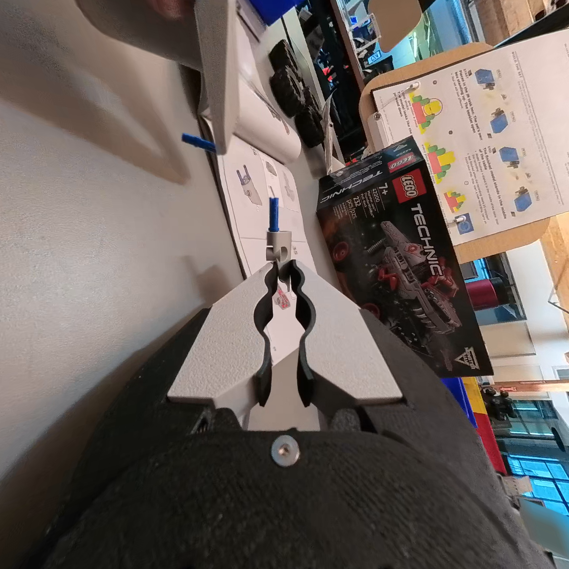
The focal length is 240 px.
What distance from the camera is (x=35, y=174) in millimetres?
92

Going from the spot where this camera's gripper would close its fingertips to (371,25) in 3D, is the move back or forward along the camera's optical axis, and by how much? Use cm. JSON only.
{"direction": "forward", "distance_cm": 132.8}

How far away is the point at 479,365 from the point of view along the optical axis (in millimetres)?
283

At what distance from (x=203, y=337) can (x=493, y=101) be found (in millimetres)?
570

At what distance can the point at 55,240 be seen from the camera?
92 millimetres

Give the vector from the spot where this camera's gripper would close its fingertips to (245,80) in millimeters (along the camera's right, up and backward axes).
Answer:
(-40, 194, -90)

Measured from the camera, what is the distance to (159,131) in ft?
0.482

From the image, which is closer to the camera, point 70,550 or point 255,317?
point 70,550

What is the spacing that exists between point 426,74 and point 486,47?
101mm

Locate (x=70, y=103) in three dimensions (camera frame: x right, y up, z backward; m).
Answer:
(-0.098, 0.082, -0.109)

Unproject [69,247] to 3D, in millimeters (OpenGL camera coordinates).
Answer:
(-86, 15, -95)

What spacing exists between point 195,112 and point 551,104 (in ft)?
1.842

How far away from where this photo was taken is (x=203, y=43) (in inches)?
3.81

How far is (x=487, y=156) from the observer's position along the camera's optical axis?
1.274 ft

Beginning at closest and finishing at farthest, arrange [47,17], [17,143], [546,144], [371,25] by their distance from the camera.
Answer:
[17,143] → [47,17] → [546,144] → [371,25]

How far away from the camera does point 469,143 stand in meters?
0.390

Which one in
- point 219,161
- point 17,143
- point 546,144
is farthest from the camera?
point 546,144

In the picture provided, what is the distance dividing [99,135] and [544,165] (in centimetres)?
58.7

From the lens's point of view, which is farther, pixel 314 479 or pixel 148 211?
pixel 148 211

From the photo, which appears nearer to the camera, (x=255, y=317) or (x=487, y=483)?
(x=487, y=483)

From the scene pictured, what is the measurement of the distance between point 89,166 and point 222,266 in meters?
0.082

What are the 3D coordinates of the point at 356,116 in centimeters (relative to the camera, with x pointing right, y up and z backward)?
(51.7, 120.8, -171.8)

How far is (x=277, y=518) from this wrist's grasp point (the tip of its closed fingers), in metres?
0.124

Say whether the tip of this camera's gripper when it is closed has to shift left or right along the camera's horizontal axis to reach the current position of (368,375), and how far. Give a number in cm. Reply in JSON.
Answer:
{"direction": "right", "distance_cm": 2.4}

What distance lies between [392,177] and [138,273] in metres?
0.291

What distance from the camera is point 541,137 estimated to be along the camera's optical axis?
1.261ft

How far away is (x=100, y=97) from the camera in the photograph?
0.122m
